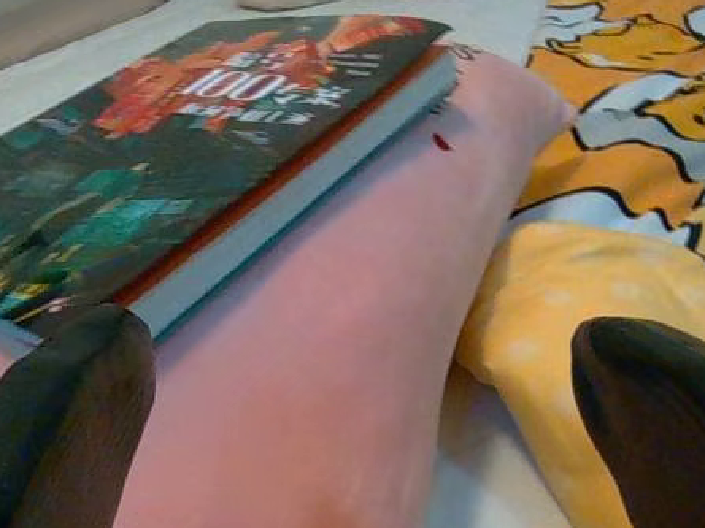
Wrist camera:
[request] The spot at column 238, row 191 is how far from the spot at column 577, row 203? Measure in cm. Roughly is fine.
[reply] Measured in 3D, the distance from the spot at column 577, row 203 to the spot at column 238, row 191 is 25 centimeters.
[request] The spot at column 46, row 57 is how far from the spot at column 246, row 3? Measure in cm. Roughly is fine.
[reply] Measured in 3D, the distance from the spot at column 246, row 3 to the spot at column 46, row 57 is 34 centimeters.
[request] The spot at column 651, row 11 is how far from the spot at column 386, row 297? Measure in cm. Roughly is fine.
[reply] Measured in 3D, the distance from the spot at column 386, row 297 to the spot at column 651, row 11 is 70 centimeters.
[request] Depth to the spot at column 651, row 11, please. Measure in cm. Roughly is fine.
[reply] The range from the camera to the spot at column 651, row 11 is 75 centimeters.
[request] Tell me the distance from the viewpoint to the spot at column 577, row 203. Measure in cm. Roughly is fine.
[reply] From the lens, the spot at column 577, row 203 is about 38 centimeters away.
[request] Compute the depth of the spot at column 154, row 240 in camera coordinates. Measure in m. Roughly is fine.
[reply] The estimated depth of the spot at column 154, row 240 from the camera is 0.18 meters.
